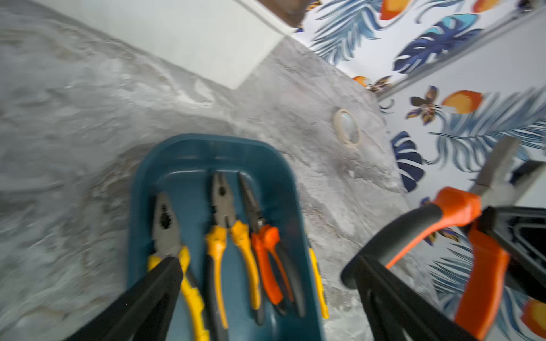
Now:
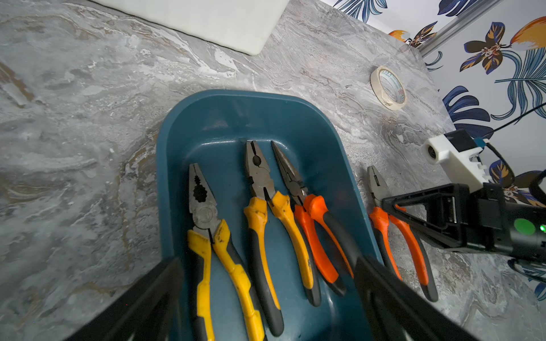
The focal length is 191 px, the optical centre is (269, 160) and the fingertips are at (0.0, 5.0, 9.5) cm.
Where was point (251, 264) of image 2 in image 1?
[206, 288]
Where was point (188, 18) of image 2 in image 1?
[174, 51]
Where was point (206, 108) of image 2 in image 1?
[182, 145]
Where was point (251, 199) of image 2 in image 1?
[212, 227]
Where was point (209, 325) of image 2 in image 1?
out of view
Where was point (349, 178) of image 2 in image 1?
[297, 215]
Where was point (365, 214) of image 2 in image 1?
[307, 248]
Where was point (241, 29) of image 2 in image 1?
[224, 67]
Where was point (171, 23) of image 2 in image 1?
[156, 53]
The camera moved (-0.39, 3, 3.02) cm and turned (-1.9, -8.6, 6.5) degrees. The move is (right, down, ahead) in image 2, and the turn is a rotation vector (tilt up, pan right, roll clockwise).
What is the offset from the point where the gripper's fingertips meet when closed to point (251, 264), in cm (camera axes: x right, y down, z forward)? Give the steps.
Match in image 1: (206, 288)
Lens distortion: small, but non-square pixels can throw off triangulation
Depth by eye ≈ 16.9 cm
Right of the camera ≈ -1.5 cm
Down from the camera ≈ 8.7 cm
From the fingertips = (right, down, depth) − fingertips = (-1.5, 8.7, 16.9) − (0.0, 5.0, 9.5) = (-1.5, 3.7, 7.4) cm
Between the fingers? no
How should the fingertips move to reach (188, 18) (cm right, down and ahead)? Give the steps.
Match in image 1: (174, 51)
Lens distortion: small
With the camera's turn undone = (174, 51) rotated by (1.9, 8.6, -6.5) degrees = (195, 59)
Shift in y = 59 − 18 = 41 px
Pixels from centre = 59 − 160 = -101 px
Depth = (focal length × move down − pixels from centre × move ahead) / shift = (191 × 3 − (-101) × 3.02) / 41 = (573 − (-305.02)) / 41 = 878.02 / 41 = 21.4 cm
Right of the camera ≈ -9.0 cm
Down from the camera ≈ -14.9 cm
From the fingertips = (right, down, depth) − fingertips = (-9.0, -14.9, 21.4) − (0.0, 5.0, 9.5) = (-9.0, -19.9, 11.9) cm
Between the fingers? no
